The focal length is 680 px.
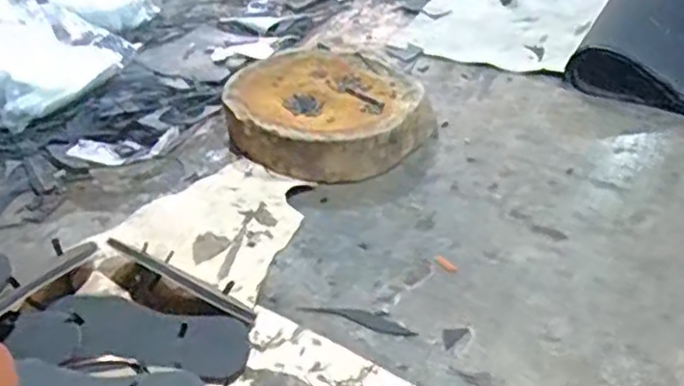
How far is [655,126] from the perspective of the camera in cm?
126.1

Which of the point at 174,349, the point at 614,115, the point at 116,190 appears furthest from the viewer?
the point at 614,115

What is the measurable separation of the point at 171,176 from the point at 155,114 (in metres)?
0.269

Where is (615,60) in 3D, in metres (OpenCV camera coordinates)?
(0.525, -0.255, 1.312)

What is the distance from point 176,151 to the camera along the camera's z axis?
120.7 centimetres

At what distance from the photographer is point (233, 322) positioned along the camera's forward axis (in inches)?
32.67

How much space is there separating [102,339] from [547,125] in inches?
34.33

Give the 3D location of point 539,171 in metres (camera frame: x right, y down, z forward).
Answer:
(0.341, -0.038, 1.181)

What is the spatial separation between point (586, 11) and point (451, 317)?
1047 millimetres

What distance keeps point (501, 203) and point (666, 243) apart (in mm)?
254

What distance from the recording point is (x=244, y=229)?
1.011m

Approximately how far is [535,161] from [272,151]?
463mm

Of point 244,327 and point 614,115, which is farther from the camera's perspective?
point 614,115

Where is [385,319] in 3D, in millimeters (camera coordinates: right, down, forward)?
(56, 163, 876)

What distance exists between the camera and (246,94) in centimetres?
125.2

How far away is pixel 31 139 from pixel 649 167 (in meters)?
1.153

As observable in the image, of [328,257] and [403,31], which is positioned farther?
[403,31]

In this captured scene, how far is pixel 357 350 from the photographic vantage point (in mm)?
826

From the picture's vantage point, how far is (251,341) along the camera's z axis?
82.3cm

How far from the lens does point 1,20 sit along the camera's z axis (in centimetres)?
140.2

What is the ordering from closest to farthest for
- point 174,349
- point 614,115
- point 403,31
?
1. point 174,349
2. point 614,115
3. point 403,31

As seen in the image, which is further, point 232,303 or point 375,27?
point 375,27

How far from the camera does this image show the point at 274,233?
1.004 metres
